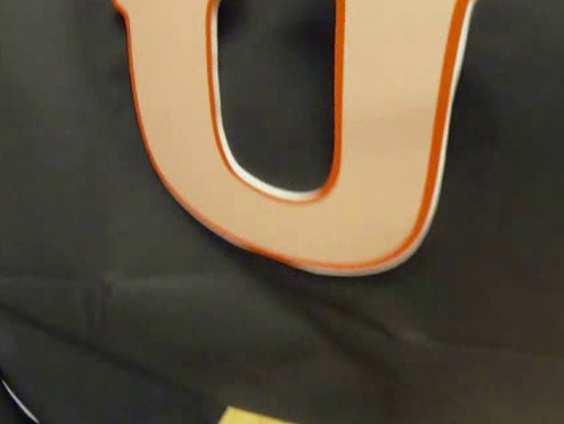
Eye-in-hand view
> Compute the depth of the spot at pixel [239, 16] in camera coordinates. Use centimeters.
approx. 29.2 centimeters
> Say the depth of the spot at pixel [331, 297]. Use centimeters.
approx. 36.0 centimeters
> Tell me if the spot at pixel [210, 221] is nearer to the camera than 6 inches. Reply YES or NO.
NO
